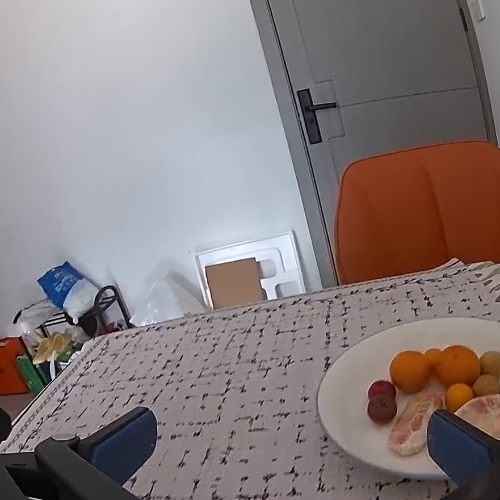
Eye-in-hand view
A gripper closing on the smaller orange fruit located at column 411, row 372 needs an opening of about 37 millimeters.
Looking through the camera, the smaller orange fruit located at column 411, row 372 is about 359 millimeters away.
